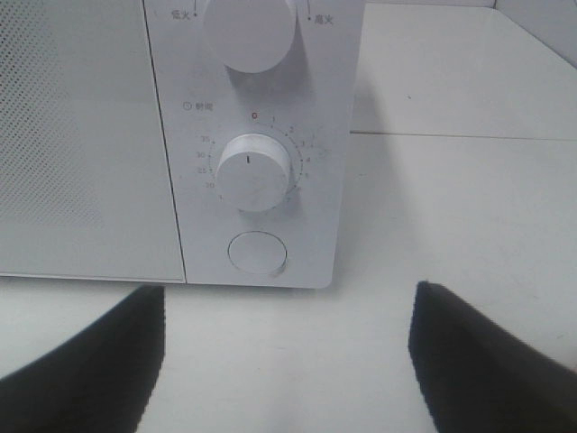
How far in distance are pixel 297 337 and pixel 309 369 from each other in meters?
0.02

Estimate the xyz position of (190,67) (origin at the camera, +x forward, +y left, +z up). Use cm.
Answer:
(20.8, 4.5, 6.1)

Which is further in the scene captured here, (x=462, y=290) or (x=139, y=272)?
(x=462, y=290)

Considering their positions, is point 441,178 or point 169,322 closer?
point 169,322

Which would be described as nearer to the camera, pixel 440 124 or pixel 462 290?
pixel 462 290

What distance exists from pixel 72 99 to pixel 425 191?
0.30 meters

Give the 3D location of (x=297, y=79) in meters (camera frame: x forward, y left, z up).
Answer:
(0.209, -0.004, 0.055)

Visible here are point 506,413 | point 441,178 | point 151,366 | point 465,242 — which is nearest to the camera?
point 506,413

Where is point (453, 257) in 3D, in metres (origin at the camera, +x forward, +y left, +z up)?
(0.343, -0.126, -0.045)

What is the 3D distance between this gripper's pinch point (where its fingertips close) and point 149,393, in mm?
39

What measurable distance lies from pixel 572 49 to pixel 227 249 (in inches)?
27.41

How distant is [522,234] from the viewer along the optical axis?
0.37 m

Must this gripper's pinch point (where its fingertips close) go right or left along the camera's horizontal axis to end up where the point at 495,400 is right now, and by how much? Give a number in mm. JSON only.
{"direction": "right", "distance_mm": 36}

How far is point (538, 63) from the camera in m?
0.70

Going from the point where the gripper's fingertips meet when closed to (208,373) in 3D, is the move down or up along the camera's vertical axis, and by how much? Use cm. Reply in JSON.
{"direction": "down", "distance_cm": 6.8}

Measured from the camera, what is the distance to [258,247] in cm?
27.0

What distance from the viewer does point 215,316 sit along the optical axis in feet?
0.95

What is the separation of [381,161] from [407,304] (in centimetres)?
18.9

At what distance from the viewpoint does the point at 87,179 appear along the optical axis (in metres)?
0.25

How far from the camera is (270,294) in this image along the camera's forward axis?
12.07 inches

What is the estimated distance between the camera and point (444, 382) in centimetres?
10.0

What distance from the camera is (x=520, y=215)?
39.1 centimetres

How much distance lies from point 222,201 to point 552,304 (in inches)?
9.24

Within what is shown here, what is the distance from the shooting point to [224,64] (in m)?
0.21

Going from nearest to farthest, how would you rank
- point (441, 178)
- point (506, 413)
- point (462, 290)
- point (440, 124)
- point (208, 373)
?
point (506, 413) → point (208, 373) → point (462, 290) → point (441, 178) → point (440, 124)

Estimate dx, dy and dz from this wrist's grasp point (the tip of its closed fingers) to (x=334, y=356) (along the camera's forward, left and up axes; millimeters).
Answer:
(149, -27, -63)

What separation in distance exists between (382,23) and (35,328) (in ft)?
2.62
